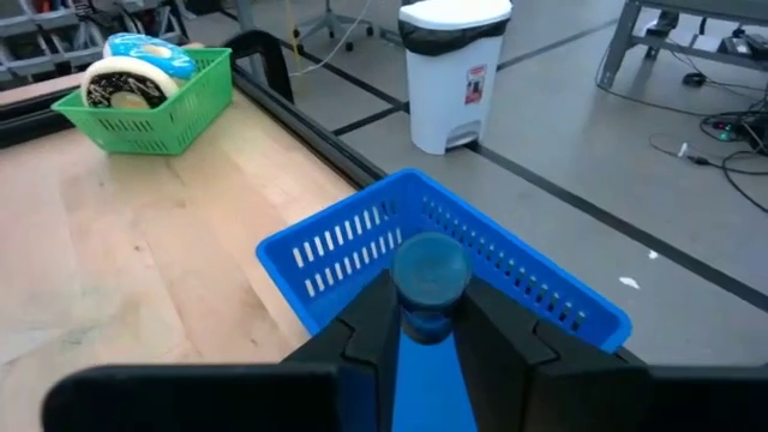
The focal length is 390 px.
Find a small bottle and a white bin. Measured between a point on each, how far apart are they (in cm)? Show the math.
Small bottle: pixel (433, 264), depth ~ 9.0 cm
White bin: pixel (451, 29), depth ~ 137.1 cm
Gap in the image plane ~ 71.6 cm
Depth gap = 137.1 - 9.0 = 128.1 cm
Total distance = sqrt(gap in the image plane**2 + depth gap**2) = sqrt(71.6**2 + 128.1**2) = 146.8 cm
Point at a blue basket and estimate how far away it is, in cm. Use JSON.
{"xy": [324, 257], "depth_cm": 23.2}
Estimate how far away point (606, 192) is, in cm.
155.5
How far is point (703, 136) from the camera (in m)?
1.810
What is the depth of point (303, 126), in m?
0.380
